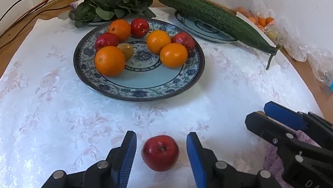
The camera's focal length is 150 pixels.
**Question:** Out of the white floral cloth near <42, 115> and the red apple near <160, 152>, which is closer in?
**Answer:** red apple

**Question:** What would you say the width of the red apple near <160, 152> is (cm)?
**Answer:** 2.9

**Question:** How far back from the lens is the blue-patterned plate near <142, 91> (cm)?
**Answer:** 16.6

